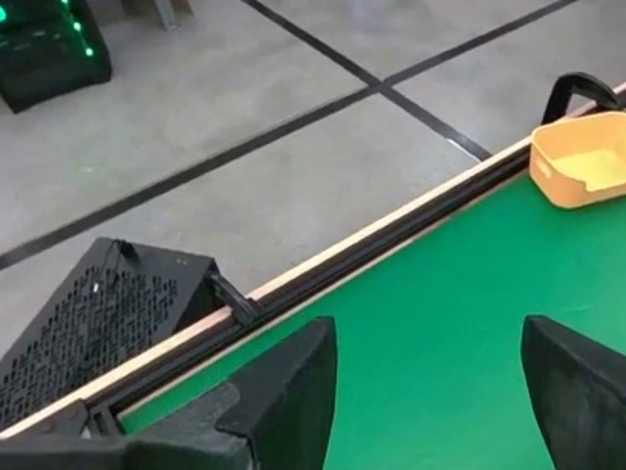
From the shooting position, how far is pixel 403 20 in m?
2.949

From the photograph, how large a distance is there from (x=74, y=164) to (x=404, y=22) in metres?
1.939

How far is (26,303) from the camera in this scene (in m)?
1.769

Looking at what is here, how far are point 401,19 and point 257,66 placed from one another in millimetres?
938

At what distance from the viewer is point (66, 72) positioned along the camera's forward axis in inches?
102.70

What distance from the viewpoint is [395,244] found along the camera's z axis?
573 mm

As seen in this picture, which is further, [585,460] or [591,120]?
[591,120]

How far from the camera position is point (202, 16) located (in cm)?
313.2

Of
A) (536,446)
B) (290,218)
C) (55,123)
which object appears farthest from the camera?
(55,123)

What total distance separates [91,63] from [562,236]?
2.640m

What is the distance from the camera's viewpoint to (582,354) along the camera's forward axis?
0.253 ft

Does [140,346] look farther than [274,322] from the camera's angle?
Yes

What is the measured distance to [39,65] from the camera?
253.6cm

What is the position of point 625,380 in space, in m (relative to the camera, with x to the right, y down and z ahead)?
(0.046, 0.021, 0.066)

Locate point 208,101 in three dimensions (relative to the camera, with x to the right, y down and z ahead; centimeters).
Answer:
(-48.8, -63.8, 251.0)

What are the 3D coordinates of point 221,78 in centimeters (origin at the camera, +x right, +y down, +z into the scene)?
(-45.3, -79.0, 264.3)

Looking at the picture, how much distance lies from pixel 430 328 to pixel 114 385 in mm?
305

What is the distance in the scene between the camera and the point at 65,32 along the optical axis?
252.2 centimetres

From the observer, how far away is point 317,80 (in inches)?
101.28

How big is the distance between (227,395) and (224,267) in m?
1.747

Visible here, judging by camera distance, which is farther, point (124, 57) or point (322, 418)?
point (124, 57)

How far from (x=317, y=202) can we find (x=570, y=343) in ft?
6.211

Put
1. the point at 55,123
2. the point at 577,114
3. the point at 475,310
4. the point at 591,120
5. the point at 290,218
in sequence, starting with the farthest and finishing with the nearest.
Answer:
the point at 55,123 > the point at 290,218 > the point at 577,114 > the point at 591,120 > the point at 475,310
